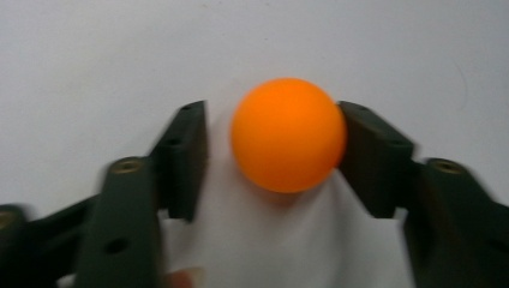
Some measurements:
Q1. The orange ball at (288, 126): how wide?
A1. roughly 3.7 cm

